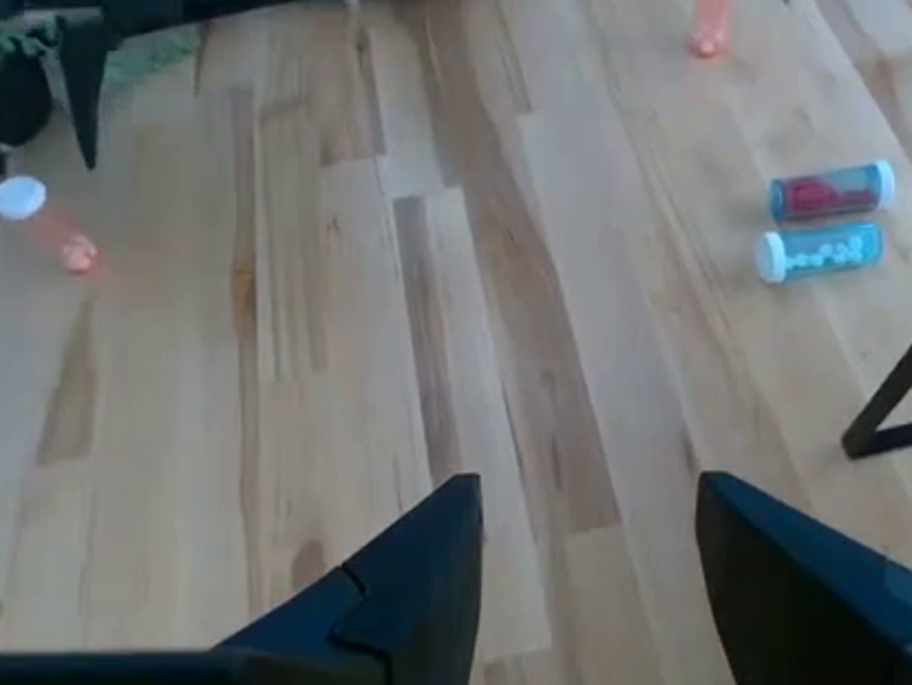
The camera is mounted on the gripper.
the white cap seen at (20,193) side relative to gripper (left/right): left
forward distance from the jaw tips along the tool axis to the blue bottle seen at (796,255): 11.6 in
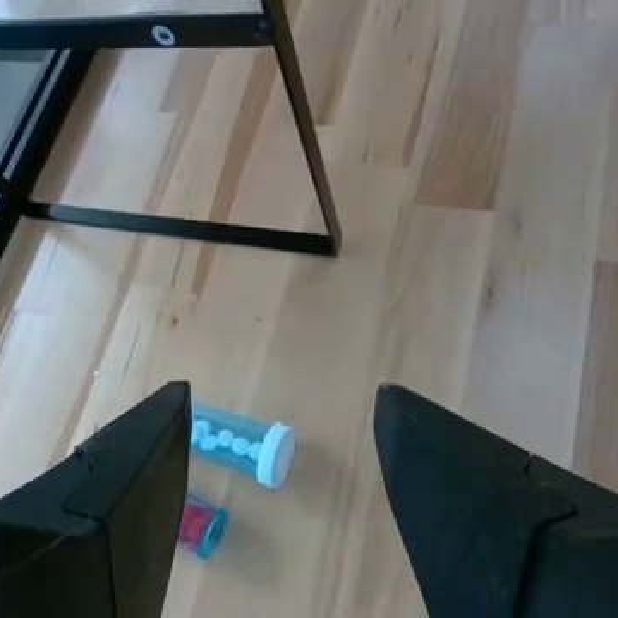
forward distance from the jaw tips along the tool axis to the small blue bottle seen at (248,445): 4.0 in
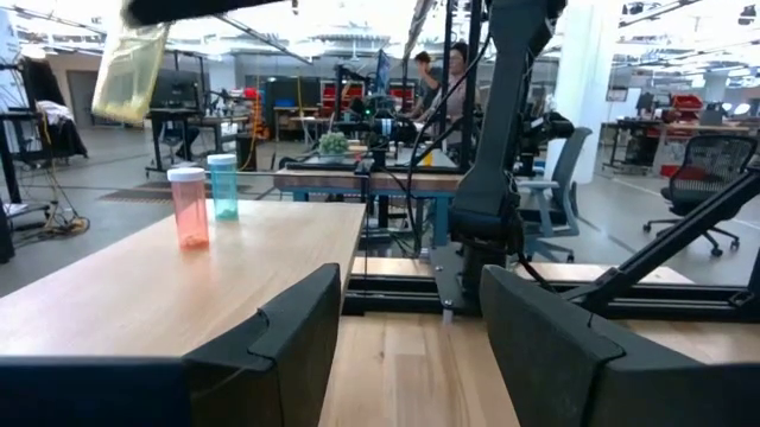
forward distance from the jaw tips along the tool axis to the bottle seen at (185,177): 7.2 in
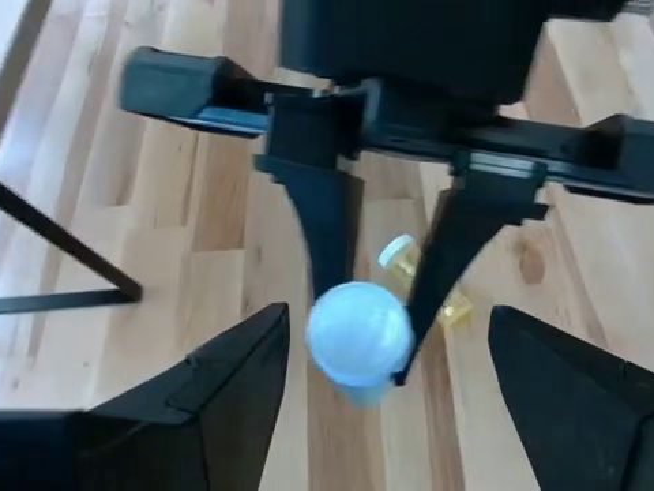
forward distance from the jaw tips along the tool axis to the yellow bottle seen at (399,257): 6.6 in
